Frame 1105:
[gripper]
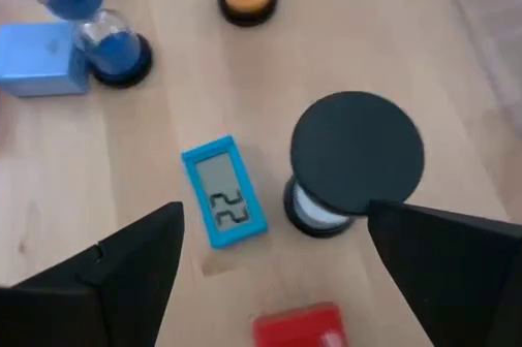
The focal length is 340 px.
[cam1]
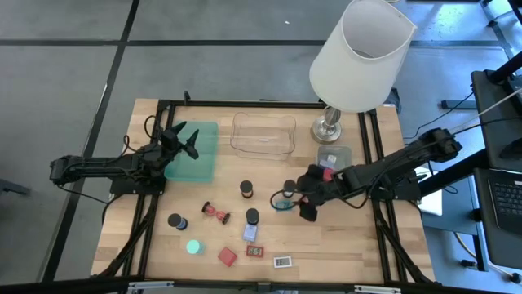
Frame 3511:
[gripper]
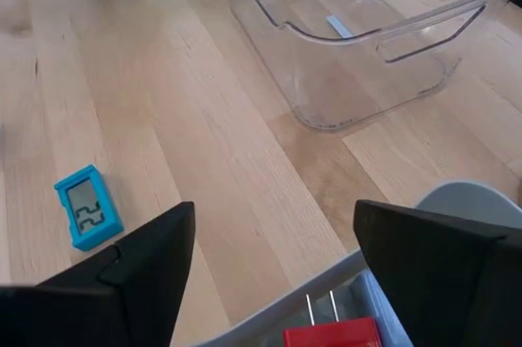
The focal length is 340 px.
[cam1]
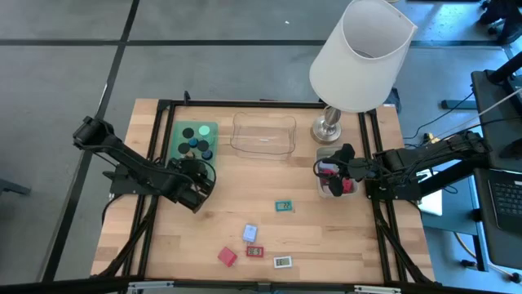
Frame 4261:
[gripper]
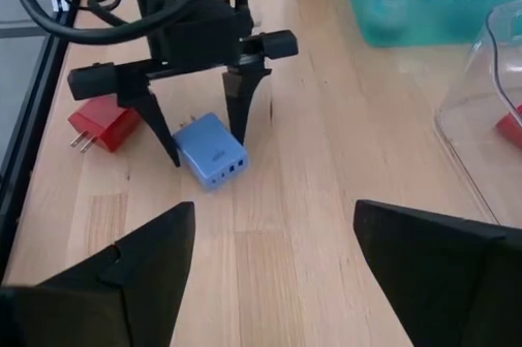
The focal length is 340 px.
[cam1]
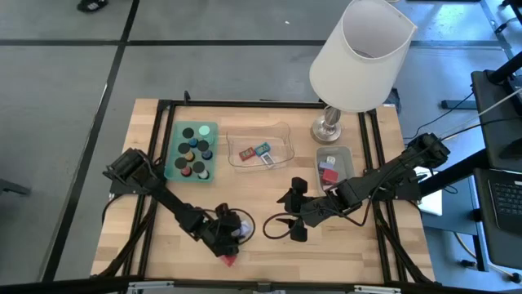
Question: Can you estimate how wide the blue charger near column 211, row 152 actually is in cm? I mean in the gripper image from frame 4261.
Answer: I'd put it at 5 centimeters.

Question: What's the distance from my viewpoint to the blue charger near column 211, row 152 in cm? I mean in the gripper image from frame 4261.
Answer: Around 29 centimeters.

